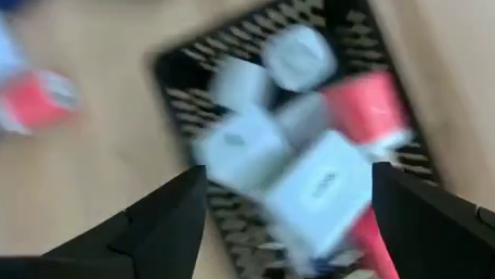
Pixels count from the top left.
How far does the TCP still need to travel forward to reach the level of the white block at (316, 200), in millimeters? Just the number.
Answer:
43
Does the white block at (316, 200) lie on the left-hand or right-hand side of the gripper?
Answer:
right
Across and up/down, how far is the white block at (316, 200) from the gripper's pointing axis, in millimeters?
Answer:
right by 13, down by 32
